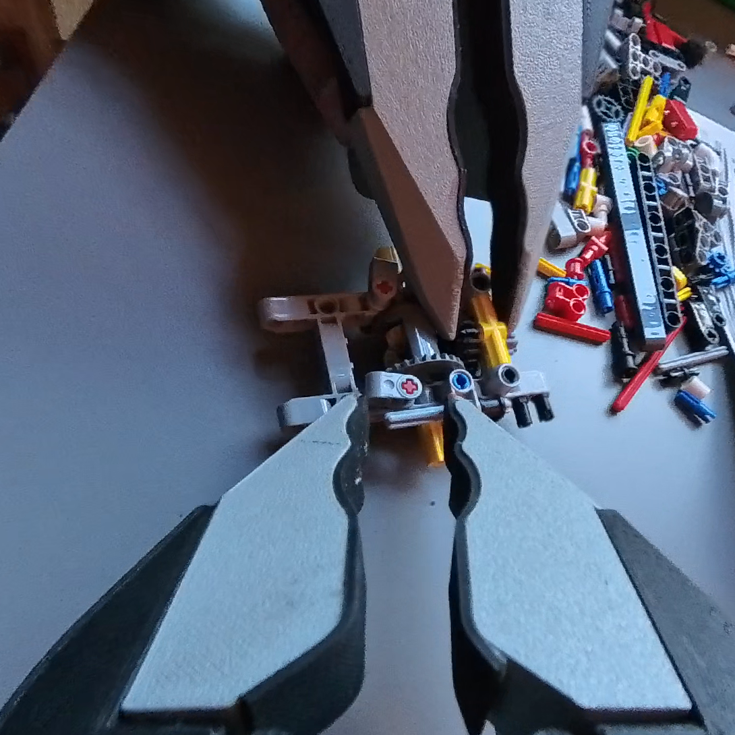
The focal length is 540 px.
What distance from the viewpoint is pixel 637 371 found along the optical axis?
20.6cm

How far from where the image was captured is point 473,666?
0.214 feet

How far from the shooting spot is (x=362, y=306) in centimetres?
17.2

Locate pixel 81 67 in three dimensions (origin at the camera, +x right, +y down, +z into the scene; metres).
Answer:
(-0.098, -0.101, 0.221)

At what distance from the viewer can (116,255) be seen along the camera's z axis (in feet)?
0.61

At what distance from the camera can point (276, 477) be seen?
10.2cm

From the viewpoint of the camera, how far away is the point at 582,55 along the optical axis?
0.530ft

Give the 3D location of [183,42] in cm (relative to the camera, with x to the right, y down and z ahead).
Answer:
(-6.8, -12.0, 24.0)

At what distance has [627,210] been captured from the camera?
0.781 feet

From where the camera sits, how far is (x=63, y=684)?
0.06 m

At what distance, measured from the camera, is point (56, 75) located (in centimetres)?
21.6
